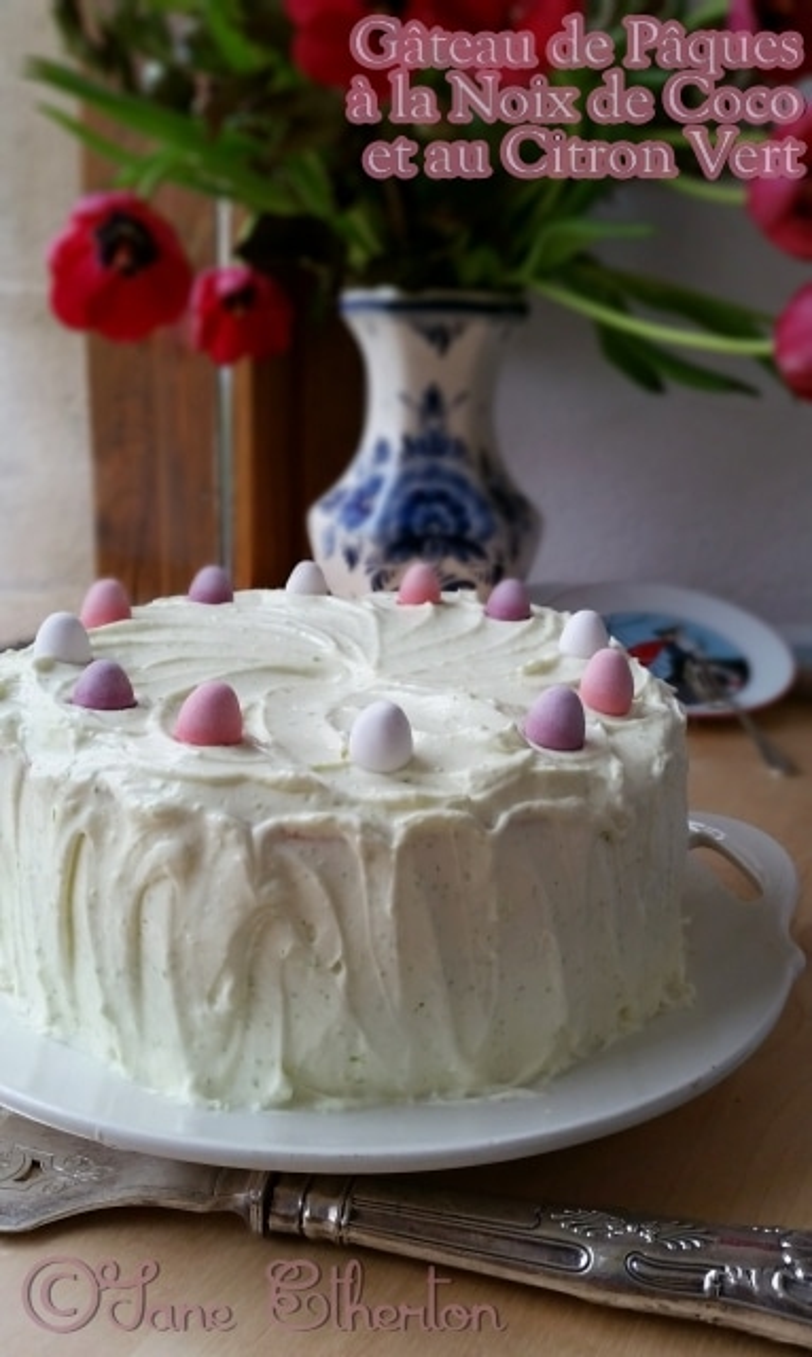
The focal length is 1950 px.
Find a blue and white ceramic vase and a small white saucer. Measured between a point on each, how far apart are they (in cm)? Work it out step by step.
Blue and white ceramic vase: at (427, 450), depth ≈ 98.2 cm
Small white saucer: at (687, 635), depth ≈ 101.3 cm
Difference across the image ≈ 16.4 cm
Depth difference = 101.3 − 98.2 = 3.1 cm
Straight-line distance = √(difference across the image² + depth difference²) = √(16.4² + 3.1²) = 16.7 cm
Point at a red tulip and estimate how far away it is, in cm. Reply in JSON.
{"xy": [117, 268], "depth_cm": 97.8}
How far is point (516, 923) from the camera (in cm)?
65.2
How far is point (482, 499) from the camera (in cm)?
97.9
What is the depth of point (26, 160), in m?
1.13
